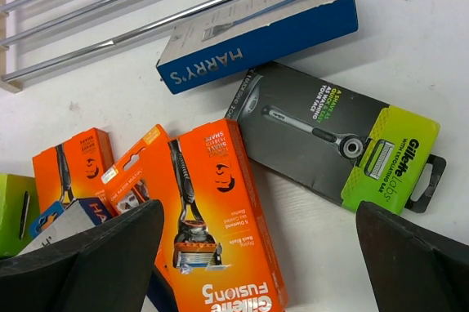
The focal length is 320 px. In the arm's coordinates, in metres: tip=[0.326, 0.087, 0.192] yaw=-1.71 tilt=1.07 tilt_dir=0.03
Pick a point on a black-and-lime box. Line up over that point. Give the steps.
Black-and-lime box: at (356, 149)
Where the gripper would land: (311, 212)
Gap right in the image ≈ 0.048 m
Gap up in the image ≈ 0.053 m
Image right, in the arm's axes = (cos(yaw), sin(yaw)) = (cos(-1.71), sin(-1.71)) = (-0.139, -0.990)
Image up, in the arm's axes = (-sin(yaw), cos(yaw)) = (0.990, -0.139)
Move = gap right × image right + gap up × image up = 0.048 × (-0.139, -0.990) + 0.053 × (0.990, -0.139) = (0.046, -0.055) m
Goal = tip + move = (0.326, 0.087) + (0.046, -0.055) = (0.372, 0.032) m
Length of the move = √(0.046² + (-0.055)²) = 0.072 m
Lined up before the move (within 0.02 m)? 0.072 ≥ 0.02, so no
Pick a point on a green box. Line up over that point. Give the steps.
Green box: at (13, 185)
Where the gripper would land: (311, 212)
Gap right in the image ≈ -0.349 m
Gap up in the image ≈ 0.032 m
Image right, in the arm's axes = (cos(yaw), sin(yaw)) = (cos(-1.71), sin(-1.71)) = (-0.139, -0.990)
Image up, in the arm's axes = (-sin(yaw), cos(yaw)) = (0.990, -0.139)
Move = gap right × image right + gap up × image up = -0.349 × (-0.139, -0.990) + 0.032 × (0.990, -0.139) = (0.080, 0.341) m
Goal = tip + move = (0.326, 0.087) + (0.080, 0.341) = (0.406, 0.428) m
Length of the move = √(0.080² + 0.341²) = 0.350 m
Lined up before the move (within 0.02 m)? 0.350 ≥ 0.02, so no
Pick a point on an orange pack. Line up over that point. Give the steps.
Orange pack: at (69, 169)
Where the gripper would land: (311, 212)
Gap right in the image ≈ -0.288 m
Gap up in the image ≈ 0.053 m
Image right, in the arm's axes = (cos(yaw), sin(yaw)) = (cos(-1.71), sin(-1.71)) = (-0.139, -0.990)
Image up, in the arm's axes = (-sin(yaw), cos(yaw)) = (0.990, -0.139)
Move = gap right × image right + gap up × image up = -0.288 × (-0.139, -0.990) + 0.053 × (0.990, -0.139) = (0.093, 0.278) m
Goal = tip + move = (0.326, 0.087) + (0.093, 0.278) = (0.419, 0.365) m
Length of the move = √(0.093² + 0.278²) = 0.293 m
Lined up before the move (within 0.02 m)? 0.293 ≥ 0.02, so no
